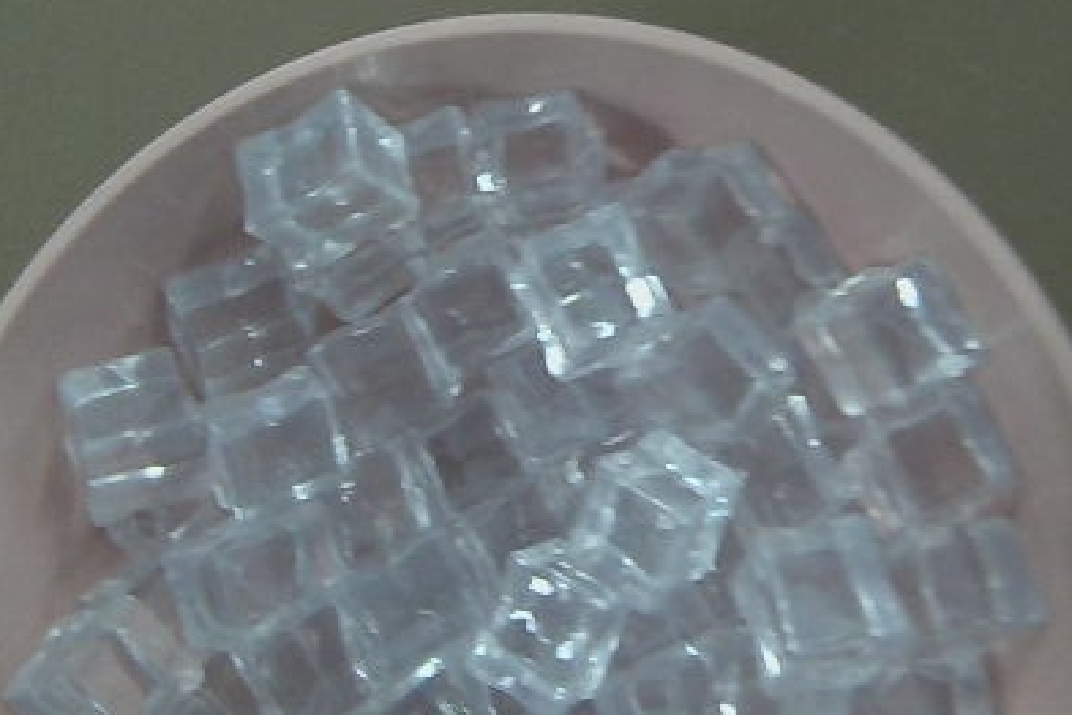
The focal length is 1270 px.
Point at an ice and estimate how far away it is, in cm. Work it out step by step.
Position in the image: (885, 334)
Edges: (857, 274), (917, 394)
Span in pixels = sqrt((917 - 857)**2 + (394 - 274)**2) = 134 px
Actual span ~ 2.3 cm
Distance = focal length * actual span / span in pixels = 1270 * 2.3 / 134 = 21.8 cm
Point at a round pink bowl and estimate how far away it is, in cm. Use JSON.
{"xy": [1, 547], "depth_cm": 22.2}
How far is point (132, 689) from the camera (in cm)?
23.1
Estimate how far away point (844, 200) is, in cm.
21.9
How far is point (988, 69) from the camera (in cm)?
29.7
